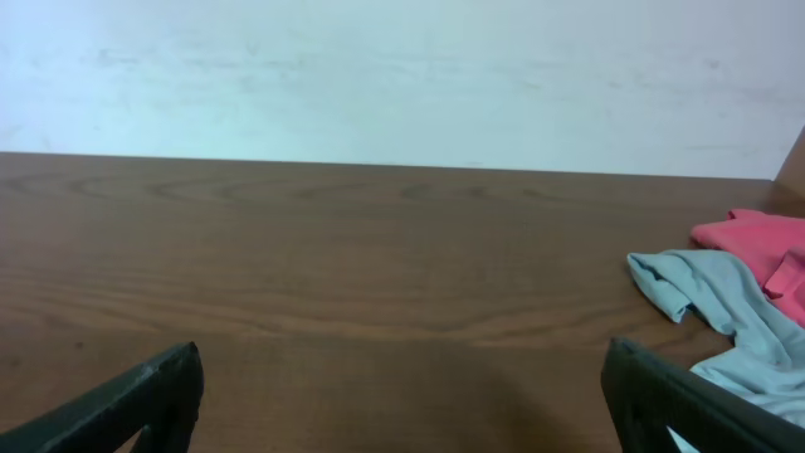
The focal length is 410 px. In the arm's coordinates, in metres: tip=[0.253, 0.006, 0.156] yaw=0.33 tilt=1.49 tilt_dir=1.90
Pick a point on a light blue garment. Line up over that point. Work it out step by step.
Light blue garment: at (702, 278)
Spot straight below the gripper: below the picture
Offset right in the picture ~ 0.263 m
Offset up in the picture ~ 0.220 m
Picture right, in the arm's axes = (cos(yaw), sin(yaw)) = (cos(0.33), sin(0.33)) = (0.946, 0.324)
Picture up, in the arm's axes = (-sin(yaw), cos(yaw)) = (-0.324, 0.946)
Move = offset right * picture right + offset up * picture up = 0.263 * (0.946, 0.324) + 0.220 * (-0.324, 0.946) = (0.178, 0.293) m
Goal = tip + move = (0.253, 0.006) + (0.178, 0.293) = (0.431, 0.299) m
Distance to move = sqrt(0.178**2 + 0.293**2) = 0.343 m
Lined up to begin with (within 0.02 m)? 0.343 >= 0.02, so no
